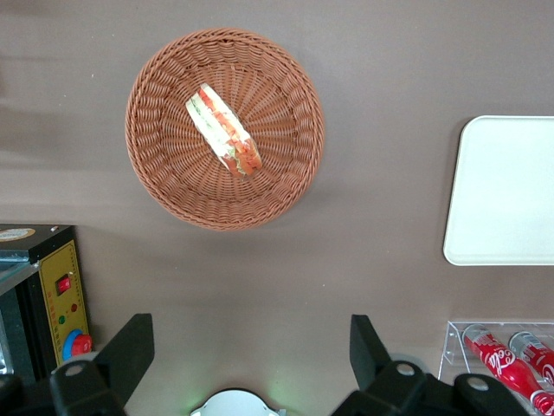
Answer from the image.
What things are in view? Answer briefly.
Basket, wrapped sandwich, white tray, red bottles in a clear bin, black and yellow machine, gripper
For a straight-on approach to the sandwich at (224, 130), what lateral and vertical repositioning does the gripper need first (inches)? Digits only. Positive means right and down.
[-2.3, -4.4]
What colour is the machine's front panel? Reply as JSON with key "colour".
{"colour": "yellow"}
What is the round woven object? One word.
Basket
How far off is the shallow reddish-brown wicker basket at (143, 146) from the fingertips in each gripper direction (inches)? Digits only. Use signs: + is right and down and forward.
[-7.6, -3.7, +14.5]
